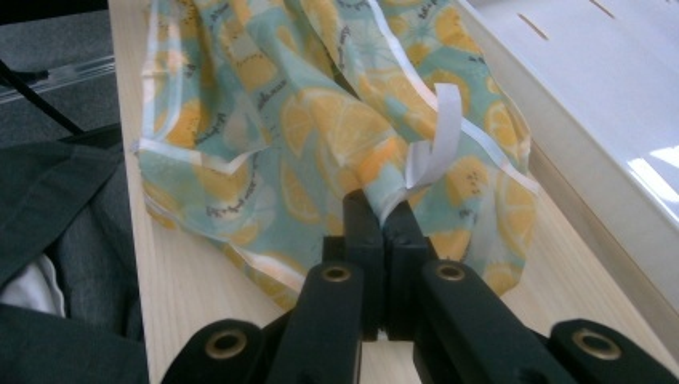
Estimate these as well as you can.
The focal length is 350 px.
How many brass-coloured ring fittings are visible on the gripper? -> Four brass-coloured ring fittings are visible on the gripper.
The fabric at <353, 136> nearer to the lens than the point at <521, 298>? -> Yes.
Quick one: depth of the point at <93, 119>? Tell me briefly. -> Looks like 113.3 cm.
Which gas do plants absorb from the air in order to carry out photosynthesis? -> Plants absorb carbon dioxide from the air for photosynthesis.
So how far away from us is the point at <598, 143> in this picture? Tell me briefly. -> Roughly 17.6 cm from the viewpoint.
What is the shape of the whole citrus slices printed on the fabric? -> Round, like a disc.
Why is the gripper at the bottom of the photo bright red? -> It is black, not red.
